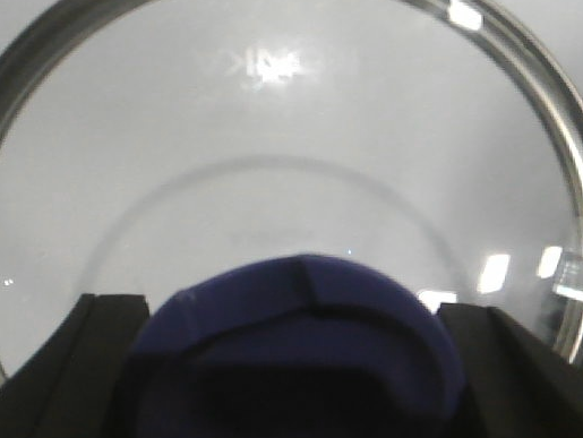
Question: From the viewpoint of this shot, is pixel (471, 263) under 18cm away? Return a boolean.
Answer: false

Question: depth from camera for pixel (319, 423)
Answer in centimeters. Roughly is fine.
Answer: roughly 8cm

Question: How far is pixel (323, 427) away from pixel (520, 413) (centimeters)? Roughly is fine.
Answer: roughly 3cm

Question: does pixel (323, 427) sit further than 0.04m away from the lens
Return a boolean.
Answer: true

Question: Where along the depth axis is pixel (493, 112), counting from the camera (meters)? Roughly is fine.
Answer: roughly 0.22m

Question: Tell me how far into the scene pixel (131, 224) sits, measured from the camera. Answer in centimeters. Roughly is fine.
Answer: roughly 22cm

